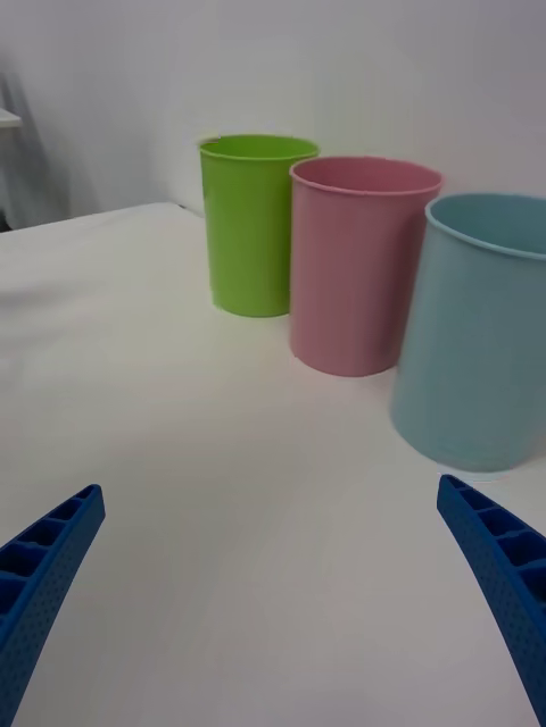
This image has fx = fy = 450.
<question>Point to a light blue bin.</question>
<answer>(485, 341)</answer>
